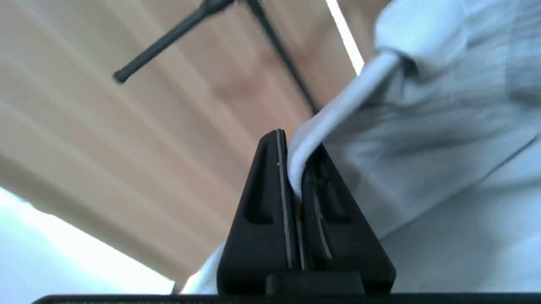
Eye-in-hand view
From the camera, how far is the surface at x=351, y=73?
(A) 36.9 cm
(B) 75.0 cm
B
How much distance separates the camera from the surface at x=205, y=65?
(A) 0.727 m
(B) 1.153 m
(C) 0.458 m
A
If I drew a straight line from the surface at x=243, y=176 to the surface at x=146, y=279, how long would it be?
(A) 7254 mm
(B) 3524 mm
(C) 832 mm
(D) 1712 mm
C
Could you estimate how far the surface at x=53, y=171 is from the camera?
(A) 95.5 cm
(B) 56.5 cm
A
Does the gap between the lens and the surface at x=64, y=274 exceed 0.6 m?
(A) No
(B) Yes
B
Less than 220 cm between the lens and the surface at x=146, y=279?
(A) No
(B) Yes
B
